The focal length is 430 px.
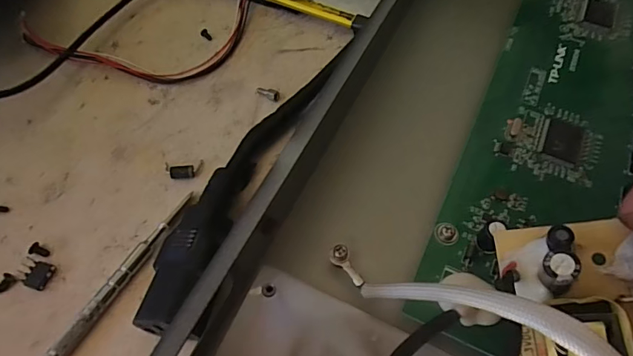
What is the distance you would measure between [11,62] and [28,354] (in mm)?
145

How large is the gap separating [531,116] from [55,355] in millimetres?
200

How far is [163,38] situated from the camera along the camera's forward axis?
8.58 inches

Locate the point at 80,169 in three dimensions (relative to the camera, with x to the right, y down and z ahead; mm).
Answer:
(-99, -4, 179)

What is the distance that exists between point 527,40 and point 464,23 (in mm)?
42

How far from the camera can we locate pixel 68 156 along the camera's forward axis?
0.595ft

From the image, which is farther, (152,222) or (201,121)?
(201,121)

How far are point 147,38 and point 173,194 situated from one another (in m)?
0.094

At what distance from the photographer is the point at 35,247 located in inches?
6.19

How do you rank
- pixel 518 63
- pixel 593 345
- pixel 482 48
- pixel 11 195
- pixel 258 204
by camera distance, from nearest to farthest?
1. pixel 593 345
2. pixel 258 204
3. pixel 11 195
4. pixel 518 63
5. pixel 482 48

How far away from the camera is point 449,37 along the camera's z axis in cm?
23.2

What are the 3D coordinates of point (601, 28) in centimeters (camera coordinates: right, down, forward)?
(13.8, -7.3, 20.7)

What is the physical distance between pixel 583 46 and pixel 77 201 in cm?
23.6

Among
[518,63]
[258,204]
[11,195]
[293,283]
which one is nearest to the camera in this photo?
[258,204]

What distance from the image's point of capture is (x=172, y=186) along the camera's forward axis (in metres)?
0.175

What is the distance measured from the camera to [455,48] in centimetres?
22.8

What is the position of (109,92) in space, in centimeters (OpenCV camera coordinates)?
(-9.7, -4.0, 20.0)

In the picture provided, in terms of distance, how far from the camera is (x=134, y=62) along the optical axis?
0.677ft

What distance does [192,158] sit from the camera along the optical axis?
18.2 centimetres

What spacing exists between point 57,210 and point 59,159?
2.5 cm

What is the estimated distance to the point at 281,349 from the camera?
0.140 metres

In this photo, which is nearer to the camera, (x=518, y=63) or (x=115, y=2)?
(x=518, y=63)

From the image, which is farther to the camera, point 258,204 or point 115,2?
point 115,2
